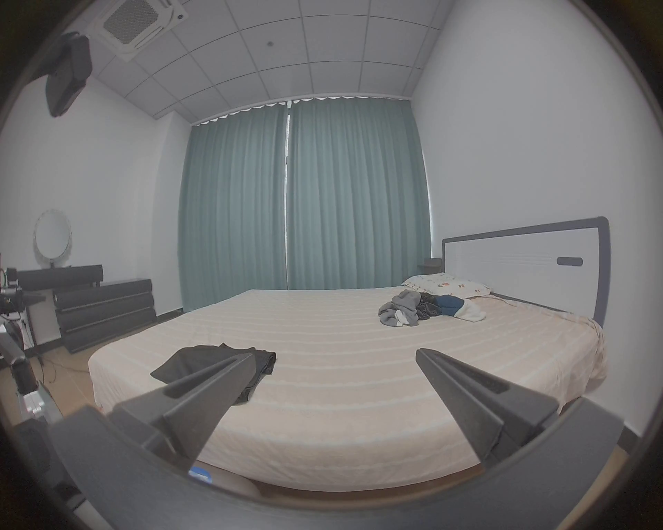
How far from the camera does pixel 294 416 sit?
11.23 inches

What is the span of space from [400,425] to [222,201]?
2.55 m

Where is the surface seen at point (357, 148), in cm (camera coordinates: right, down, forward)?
(32.1, -139.8, 190.2)

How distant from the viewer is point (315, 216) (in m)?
1.96

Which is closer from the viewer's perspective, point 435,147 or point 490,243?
point 490,243

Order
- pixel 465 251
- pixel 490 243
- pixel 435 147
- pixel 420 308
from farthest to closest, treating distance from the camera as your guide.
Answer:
pixel 435 147 > pixel 465 251 > pixel 490 243 > pixel 420 308

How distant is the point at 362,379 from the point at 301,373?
0.16 meters

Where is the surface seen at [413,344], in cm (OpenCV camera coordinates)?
(28.2, 27.1, 55.2)

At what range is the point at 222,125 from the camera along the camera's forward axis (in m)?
1.93

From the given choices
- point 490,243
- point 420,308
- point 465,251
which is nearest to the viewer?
point 420,308

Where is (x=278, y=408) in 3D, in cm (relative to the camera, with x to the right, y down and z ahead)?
(-11.0, 29.8, 30.4)

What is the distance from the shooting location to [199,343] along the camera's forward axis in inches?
21.25

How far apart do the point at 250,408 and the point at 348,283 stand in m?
1.74

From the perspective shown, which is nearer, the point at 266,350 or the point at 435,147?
the point at 266,350

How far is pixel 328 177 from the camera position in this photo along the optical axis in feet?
6.33

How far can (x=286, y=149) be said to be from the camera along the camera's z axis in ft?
6.31

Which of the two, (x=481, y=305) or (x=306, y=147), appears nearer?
(x=481, y=305)

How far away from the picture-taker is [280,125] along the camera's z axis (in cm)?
190.8

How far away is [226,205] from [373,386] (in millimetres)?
2380

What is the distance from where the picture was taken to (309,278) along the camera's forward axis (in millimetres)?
2004

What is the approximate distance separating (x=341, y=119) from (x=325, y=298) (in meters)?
2.18

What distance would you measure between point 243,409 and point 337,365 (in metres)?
0.27

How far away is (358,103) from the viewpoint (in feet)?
6.12
